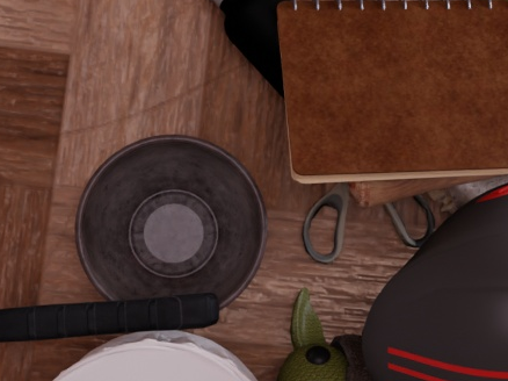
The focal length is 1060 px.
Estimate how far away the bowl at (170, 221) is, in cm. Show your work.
Endpoints: (76, 221), (266, 221)
True span ≈ 15.1 cm
Apparent span = 266 − 76 = 190 px
Distance from the camera = focal length × true span / apparent span = 1060 × 15.1 / 190 = 84.2 cm
